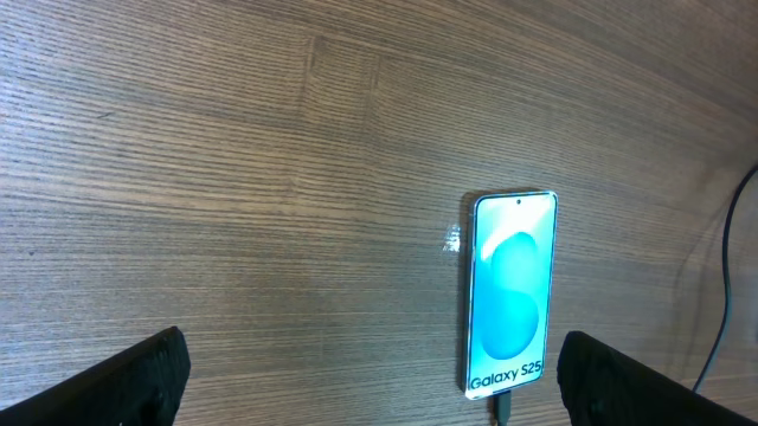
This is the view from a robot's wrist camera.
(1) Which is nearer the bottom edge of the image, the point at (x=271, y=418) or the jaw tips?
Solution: The point at (x=271, y=418) is closer to the bottom edge than the jaw tips.
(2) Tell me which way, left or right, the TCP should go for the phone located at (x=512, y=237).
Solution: Right, no doubt.
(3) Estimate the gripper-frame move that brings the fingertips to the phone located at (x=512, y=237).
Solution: It's 0.090 m to the right, 0.056 m down and 0.155 m forward.
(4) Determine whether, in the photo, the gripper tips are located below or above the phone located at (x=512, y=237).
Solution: The gripper tips appear below the phone located at (x=512, y=237) in the photo.
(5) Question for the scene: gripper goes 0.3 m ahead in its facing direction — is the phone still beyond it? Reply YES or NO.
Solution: NO.
